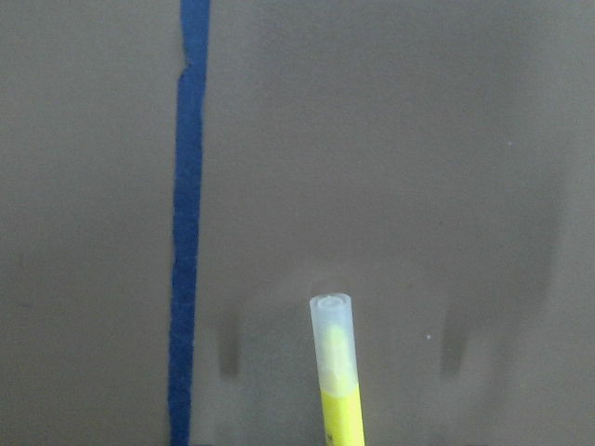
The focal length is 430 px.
Input: Camera-to-point at [18, 306] range, in millimetres? Number only.
Output: 173
Input: At what distance from the camera does the point at [361, 394] appear, in millimetres? Number only.
Output: 182
Input: Camera-to-point at [546, 400] range, in millimetres? Number only.
Output: 183
